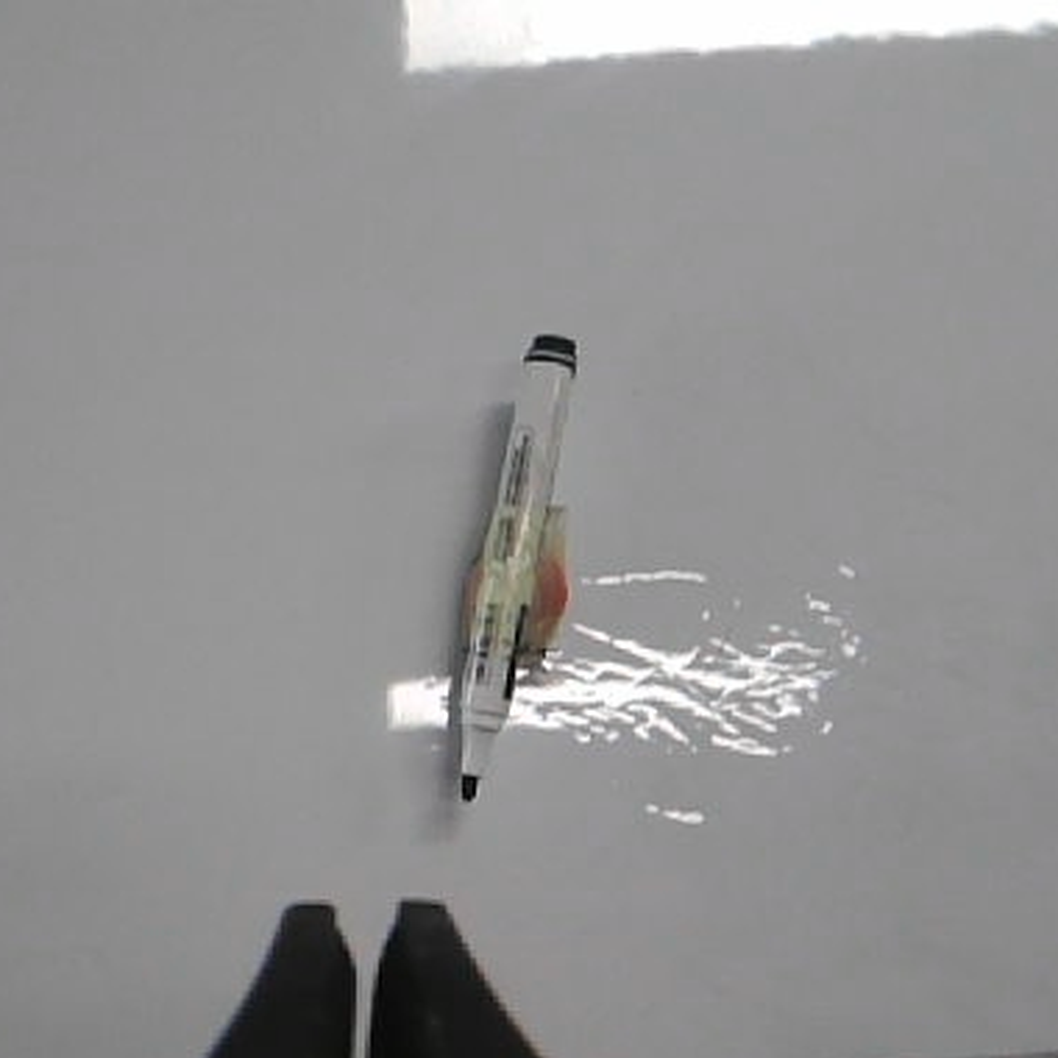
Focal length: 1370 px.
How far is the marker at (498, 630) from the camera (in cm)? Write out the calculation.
True size ≈ 13.4 cm
Endpoints: (471, 798), (547, 334)
Size in the image = √((547 − 471)² + (798 − 334)²) = 470 px
Distance from the camera = focal length × true size ÷ size in the image = 1370 × 13.4 ÷ 470 = 39.1 cm
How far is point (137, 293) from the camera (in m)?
0.42
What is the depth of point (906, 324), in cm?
42.6
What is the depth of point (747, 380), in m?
0.42
